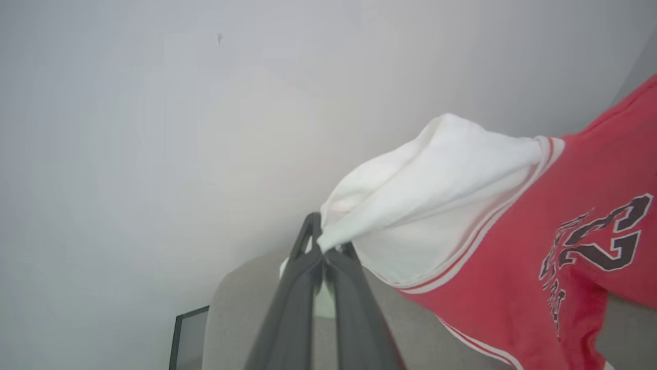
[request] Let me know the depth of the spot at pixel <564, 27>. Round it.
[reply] around 14 in
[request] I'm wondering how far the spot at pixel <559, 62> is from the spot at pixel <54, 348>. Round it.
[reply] around 45 in
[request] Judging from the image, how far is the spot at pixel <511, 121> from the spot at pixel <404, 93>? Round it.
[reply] around 10 in
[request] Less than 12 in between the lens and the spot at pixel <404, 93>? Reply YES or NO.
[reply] NO
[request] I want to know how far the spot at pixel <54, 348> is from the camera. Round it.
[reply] around 20 in
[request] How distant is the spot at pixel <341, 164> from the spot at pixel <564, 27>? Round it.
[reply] around 17 in
